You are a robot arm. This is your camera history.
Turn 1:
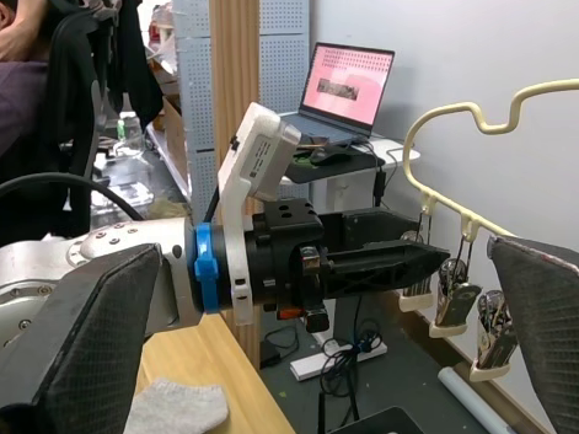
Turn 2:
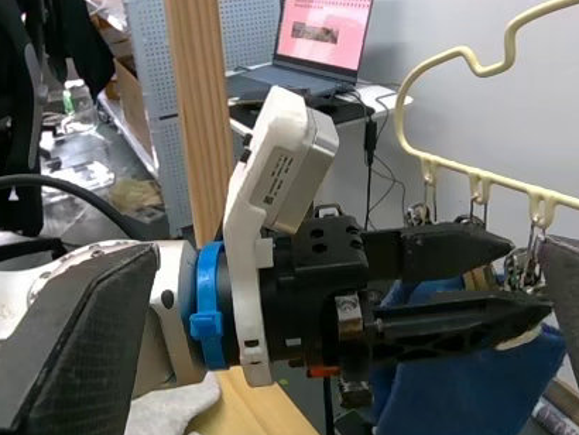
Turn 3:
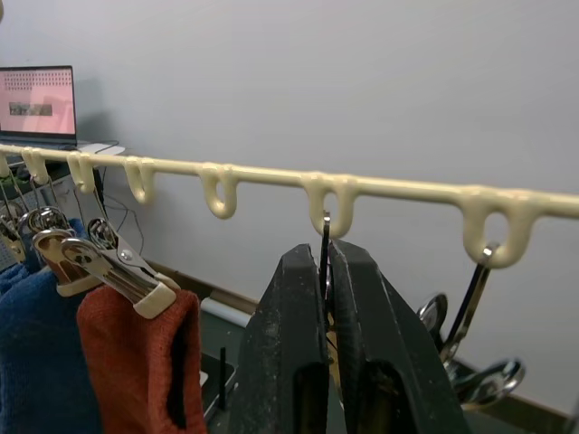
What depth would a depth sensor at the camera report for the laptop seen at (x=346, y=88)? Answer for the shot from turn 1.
57.8in
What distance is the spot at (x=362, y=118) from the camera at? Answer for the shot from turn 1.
54.9in
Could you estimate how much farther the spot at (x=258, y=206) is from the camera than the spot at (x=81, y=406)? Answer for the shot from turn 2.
4.8in
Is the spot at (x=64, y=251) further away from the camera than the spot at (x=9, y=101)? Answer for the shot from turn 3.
no
